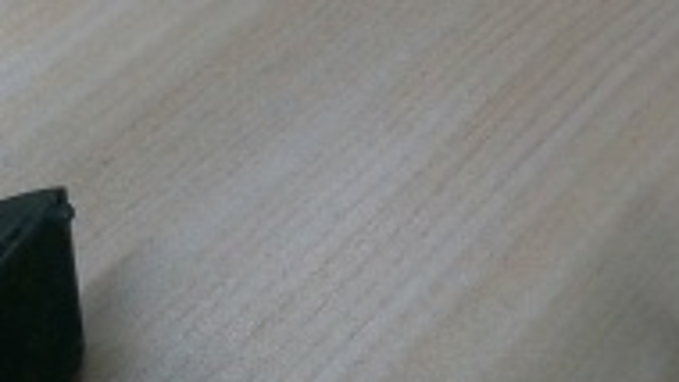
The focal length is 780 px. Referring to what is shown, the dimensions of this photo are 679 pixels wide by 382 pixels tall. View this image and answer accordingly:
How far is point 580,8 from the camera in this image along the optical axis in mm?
134

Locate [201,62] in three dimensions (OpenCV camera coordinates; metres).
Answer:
(-0.023, -0.021, 0.126)

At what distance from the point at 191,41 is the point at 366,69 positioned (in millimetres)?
30

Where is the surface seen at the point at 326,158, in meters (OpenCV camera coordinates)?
(-0.002, -0.005, 0.119)

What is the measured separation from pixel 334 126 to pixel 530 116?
0.031 metres

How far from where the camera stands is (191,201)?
0.376ft

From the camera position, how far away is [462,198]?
11.6cm

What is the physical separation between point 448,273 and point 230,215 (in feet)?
0.107

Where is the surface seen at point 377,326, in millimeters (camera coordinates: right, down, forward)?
(5, 18, 106)

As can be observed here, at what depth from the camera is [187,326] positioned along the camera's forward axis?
106 millimetres

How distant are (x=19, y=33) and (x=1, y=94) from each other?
12mm

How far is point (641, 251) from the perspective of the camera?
11.3 cm

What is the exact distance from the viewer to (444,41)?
0.130m

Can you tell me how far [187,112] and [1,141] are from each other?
0.094 ft

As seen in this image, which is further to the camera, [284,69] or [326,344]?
[284,69]

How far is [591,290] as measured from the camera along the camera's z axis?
110 mm

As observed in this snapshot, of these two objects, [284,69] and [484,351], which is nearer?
[484,351]

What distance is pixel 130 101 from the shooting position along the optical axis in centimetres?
12.2

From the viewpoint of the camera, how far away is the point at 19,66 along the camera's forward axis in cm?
12.5

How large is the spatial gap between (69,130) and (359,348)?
56 millimetres
